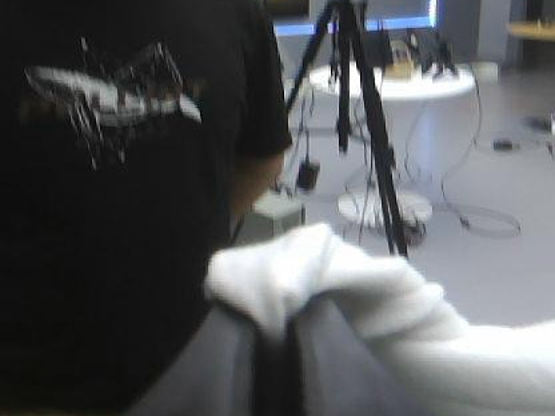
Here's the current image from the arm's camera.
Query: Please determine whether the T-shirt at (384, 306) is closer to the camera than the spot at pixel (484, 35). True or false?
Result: true
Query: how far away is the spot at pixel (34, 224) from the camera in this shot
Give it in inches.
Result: 24.0 in
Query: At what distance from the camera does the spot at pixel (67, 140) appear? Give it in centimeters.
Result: 58.0 cm
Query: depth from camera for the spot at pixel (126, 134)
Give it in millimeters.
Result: 601 mm
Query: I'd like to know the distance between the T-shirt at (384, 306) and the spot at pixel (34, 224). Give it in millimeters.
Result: 545 mm
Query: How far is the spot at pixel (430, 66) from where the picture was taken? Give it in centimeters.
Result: 285.2 cm
